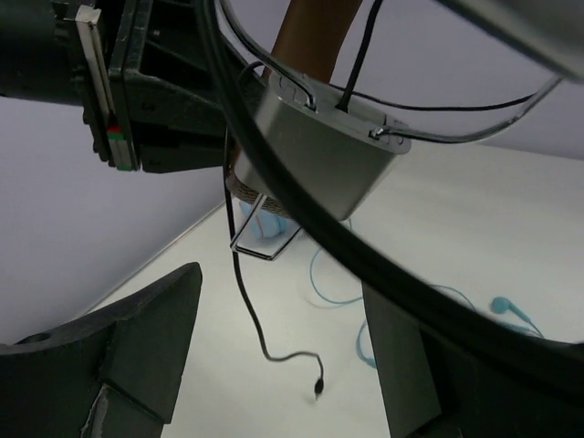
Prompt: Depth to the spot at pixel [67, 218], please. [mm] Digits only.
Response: 551

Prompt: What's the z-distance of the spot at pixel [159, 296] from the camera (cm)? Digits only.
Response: 10.3

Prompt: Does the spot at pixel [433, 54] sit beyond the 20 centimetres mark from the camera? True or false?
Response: True

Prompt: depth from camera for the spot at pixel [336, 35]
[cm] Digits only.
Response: 17.5

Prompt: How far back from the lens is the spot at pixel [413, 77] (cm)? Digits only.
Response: 61.8

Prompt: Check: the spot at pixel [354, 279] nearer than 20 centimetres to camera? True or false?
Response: False

